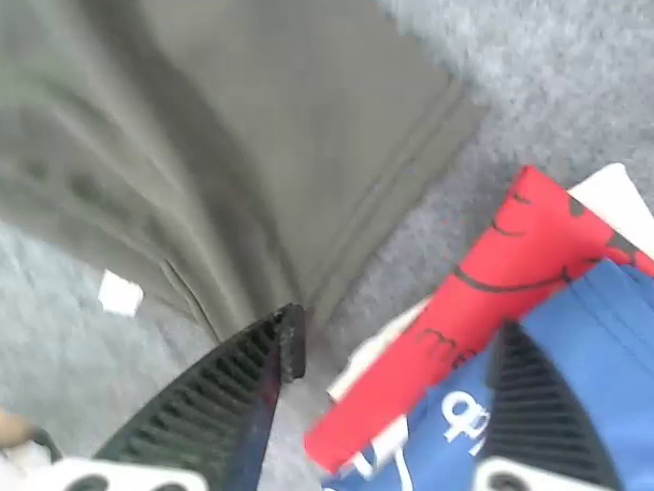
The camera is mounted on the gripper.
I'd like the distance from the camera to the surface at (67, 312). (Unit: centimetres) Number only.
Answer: 23.1
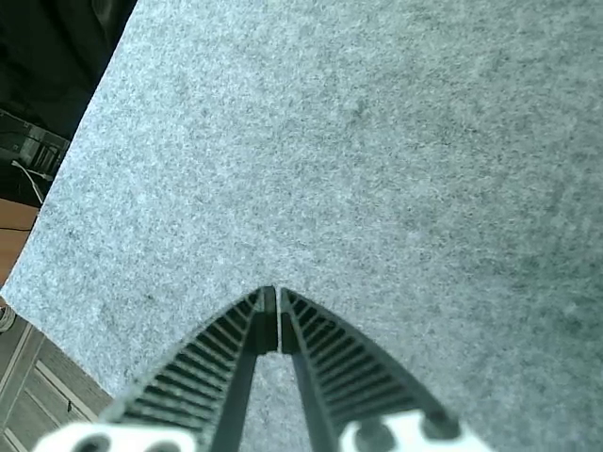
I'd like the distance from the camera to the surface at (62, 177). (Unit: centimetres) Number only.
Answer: 38.2
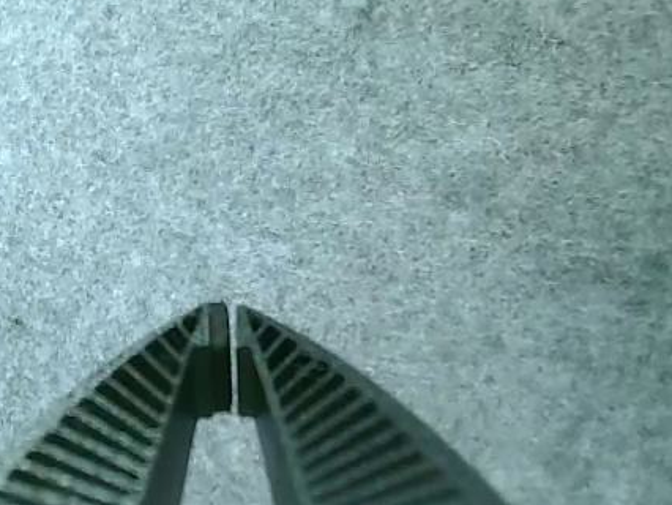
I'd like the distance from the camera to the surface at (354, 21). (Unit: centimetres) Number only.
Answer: 27.0
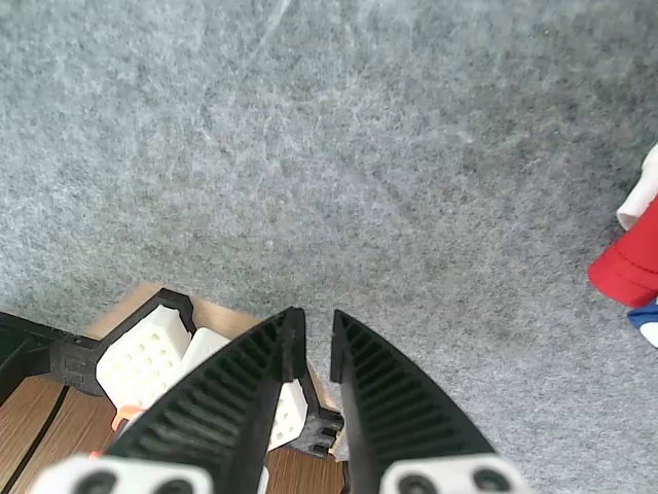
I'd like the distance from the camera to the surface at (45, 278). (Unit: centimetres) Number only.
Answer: 22.8
